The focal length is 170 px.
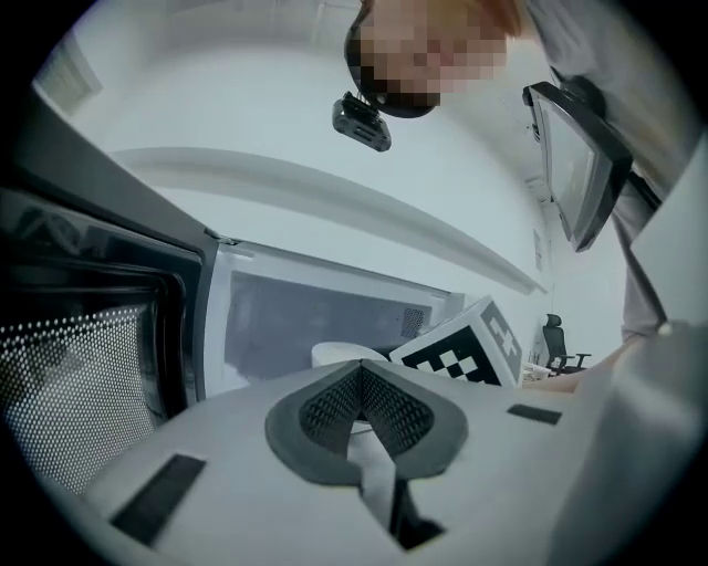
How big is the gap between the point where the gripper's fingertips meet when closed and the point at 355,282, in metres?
0.099

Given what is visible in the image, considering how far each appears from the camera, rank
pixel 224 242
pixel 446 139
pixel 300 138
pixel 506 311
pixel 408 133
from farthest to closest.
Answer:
pixel 506 311 > pixel 446 139 > pixel 408 133 > pixel 300 138 > pixel 224 242

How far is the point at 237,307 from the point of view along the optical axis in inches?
11.26

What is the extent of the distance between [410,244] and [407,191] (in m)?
0.293

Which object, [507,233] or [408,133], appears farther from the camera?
[507,233]

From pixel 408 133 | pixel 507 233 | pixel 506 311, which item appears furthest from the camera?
pixel 506 311

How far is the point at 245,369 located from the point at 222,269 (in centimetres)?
19.2

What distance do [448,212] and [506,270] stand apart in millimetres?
1017

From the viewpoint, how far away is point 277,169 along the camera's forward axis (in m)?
0.603

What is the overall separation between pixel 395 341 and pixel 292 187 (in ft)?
2.567

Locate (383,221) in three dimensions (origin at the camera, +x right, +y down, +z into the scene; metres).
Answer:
(0.146, -0.324, 0.849)

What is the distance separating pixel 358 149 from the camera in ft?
2.149

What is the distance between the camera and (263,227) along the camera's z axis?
2.165 ft

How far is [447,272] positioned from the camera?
39.36 inches

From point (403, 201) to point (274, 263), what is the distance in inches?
29.25

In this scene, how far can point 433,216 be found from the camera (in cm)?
78.6

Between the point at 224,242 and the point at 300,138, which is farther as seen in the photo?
the point at 300,138

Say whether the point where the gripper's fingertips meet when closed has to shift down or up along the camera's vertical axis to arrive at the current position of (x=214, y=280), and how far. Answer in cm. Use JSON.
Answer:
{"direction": "up", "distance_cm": 5.5}

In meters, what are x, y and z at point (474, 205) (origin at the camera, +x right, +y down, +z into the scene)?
(0.791, -0.519, 0.920)

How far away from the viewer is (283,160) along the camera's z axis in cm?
55.2

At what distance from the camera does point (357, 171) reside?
653 mm

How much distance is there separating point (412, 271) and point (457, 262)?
407 mm

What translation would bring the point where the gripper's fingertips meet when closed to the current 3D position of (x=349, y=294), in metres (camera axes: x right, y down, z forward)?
(-0.016, -0.039, 0.085)

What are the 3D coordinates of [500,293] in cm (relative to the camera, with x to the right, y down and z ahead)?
(132.3, 10.1, 124.2)

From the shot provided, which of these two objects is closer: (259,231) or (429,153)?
(259,231)

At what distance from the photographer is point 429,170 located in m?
0.792

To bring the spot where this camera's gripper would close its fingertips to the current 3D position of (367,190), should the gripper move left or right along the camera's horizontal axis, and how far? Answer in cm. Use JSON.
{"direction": "right", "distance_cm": 4.6}
